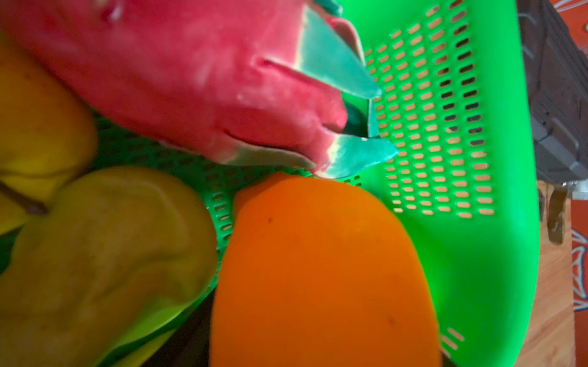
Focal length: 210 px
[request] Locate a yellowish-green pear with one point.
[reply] 105,254
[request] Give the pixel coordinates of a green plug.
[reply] I can't spot any green plug.
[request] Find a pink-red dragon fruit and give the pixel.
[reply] 190,79
